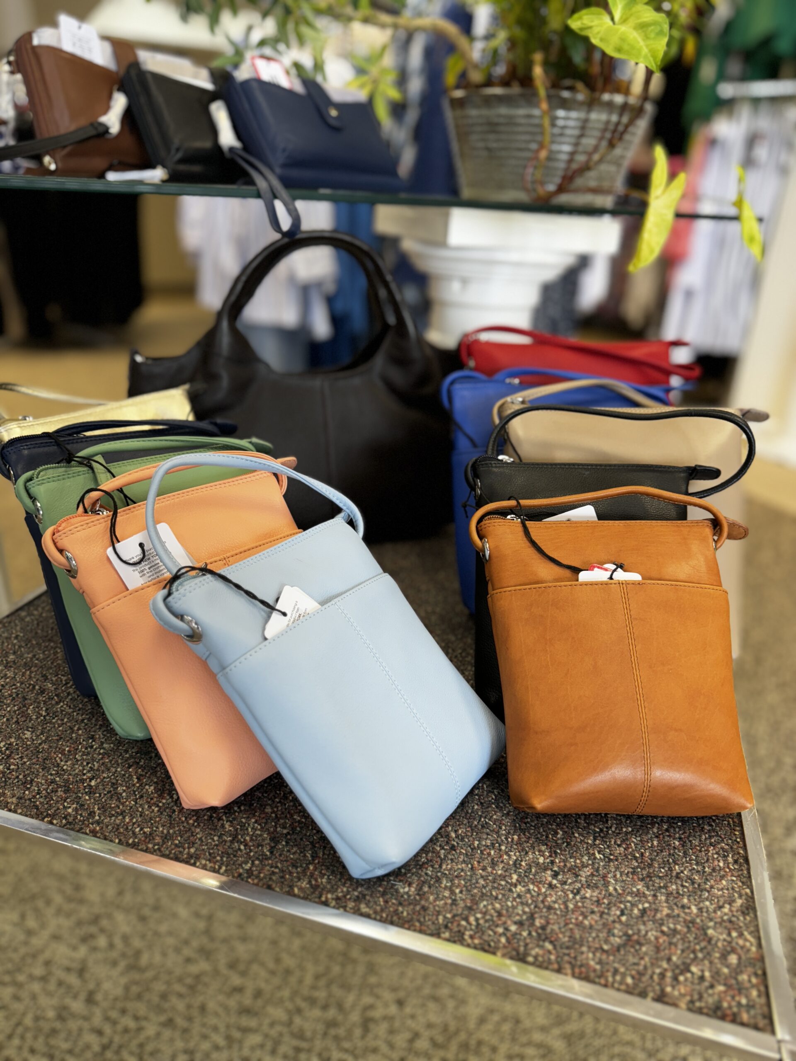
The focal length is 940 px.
### Looking at the orange leather crossbody bag seen at (x=167, y=660), how wide is it, in centimetres?
14.1 cm

### Looking at the green leather crossbody bag seen at (x=65, y=499), how wide is it, in centimetres?
15.4 cm

### Looking at the brown leather bag on shelf seen at (x=613, y=661), how wide is it, in centimetres?
15.5 cm

### which one is more distant the green leather crossbody bag seen at (x=65, y=499) or the red leather bag seen at (x=573, y=357)
the red leather bag

